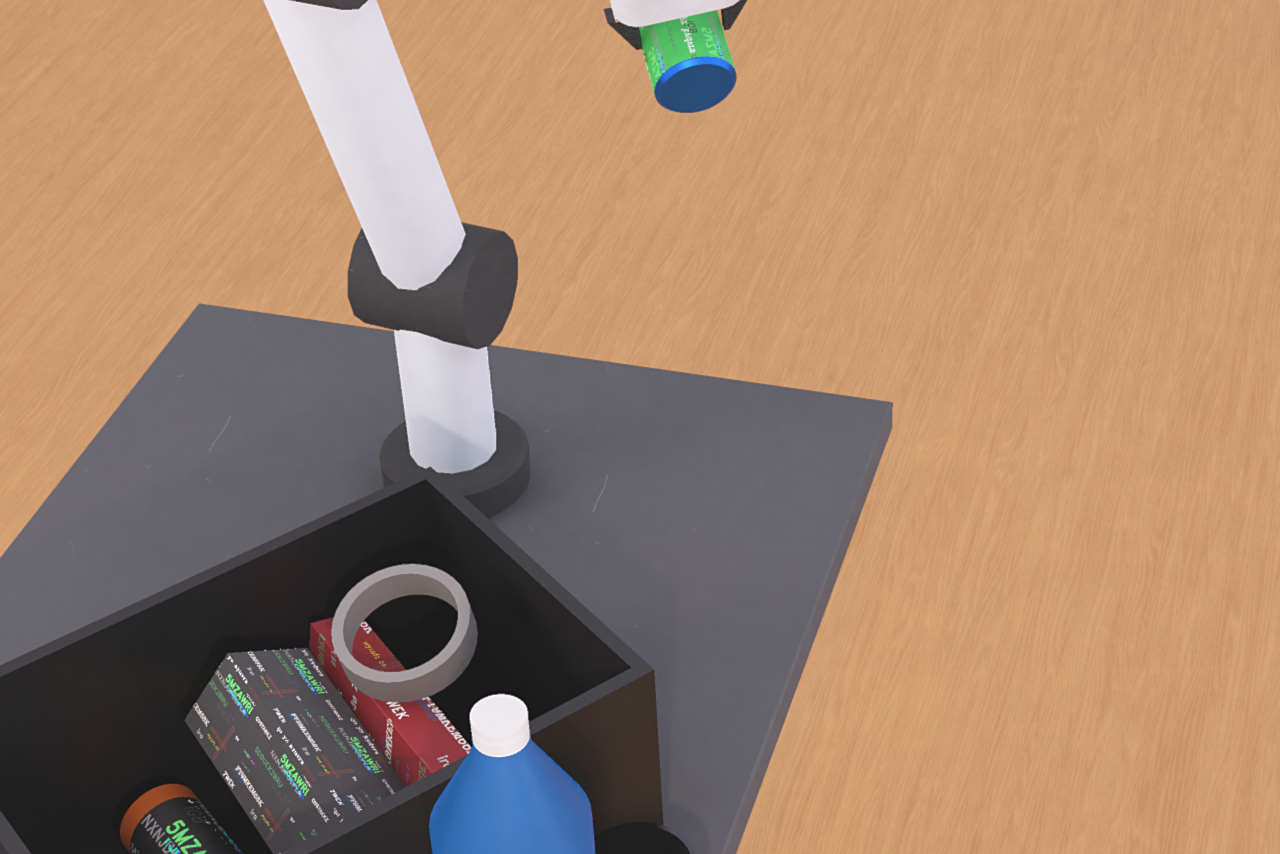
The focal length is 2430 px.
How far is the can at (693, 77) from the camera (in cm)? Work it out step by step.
Physical size ≈ 8.4 cm
Edges: (677, 19), (702, 110)
Apparent size = sqrt((702 - 677)^2 + (110 - 19)^2) = 94 px
Distance = focal length * physical size / apparent size = 2430 * 8.4 / 94 = 217.1 cm
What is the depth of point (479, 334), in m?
1.79
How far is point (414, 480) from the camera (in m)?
1.65
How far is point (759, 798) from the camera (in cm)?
284.3
